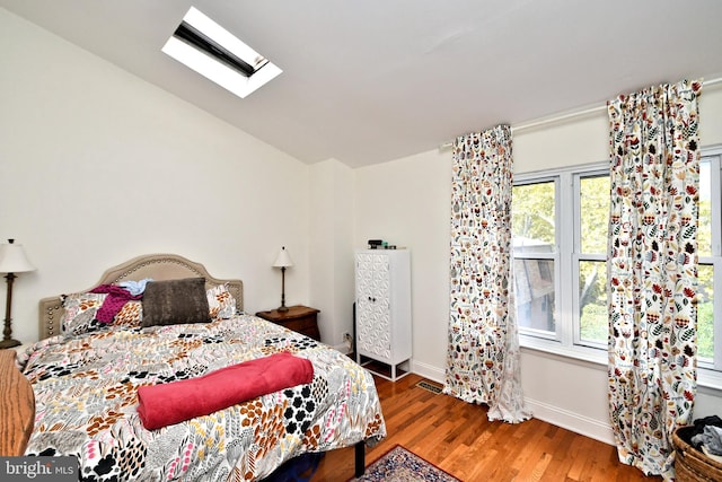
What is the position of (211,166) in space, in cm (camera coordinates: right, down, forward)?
(-158, -79, 320)

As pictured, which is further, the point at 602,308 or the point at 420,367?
the point at 420,367

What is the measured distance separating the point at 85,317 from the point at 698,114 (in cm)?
430

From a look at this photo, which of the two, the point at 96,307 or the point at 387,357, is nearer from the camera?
the point at 96,307

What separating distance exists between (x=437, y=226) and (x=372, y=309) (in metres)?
1.09

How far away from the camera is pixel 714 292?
1835 millimetres

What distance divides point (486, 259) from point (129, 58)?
3453mm

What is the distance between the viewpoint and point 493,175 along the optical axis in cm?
257

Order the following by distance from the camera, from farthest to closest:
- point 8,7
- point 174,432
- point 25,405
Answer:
point 8,7
point 174,432
point 25,405

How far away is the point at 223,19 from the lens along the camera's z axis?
75.9 inches

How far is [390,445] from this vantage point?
2.11m

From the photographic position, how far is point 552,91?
2.05m

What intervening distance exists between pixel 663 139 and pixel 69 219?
4.28m

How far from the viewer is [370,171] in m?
3.74

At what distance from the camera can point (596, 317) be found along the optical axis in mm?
2277

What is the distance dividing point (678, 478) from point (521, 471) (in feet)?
2.52

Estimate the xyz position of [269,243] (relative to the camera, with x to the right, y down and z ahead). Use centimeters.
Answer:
(-111, 3, 364)

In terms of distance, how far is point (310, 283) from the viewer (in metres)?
3.94

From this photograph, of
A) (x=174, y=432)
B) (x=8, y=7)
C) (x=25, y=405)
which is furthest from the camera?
(x=8, y=7)

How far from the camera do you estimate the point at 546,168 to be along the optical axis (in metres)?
2.39

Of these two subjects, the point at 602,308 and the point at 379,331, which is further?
the point at 379,331

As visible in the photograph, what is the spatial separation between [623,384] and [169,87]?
4.34 m

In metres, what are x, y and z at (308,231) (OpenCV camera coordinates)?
(-0.69, -0.12, 3.98)
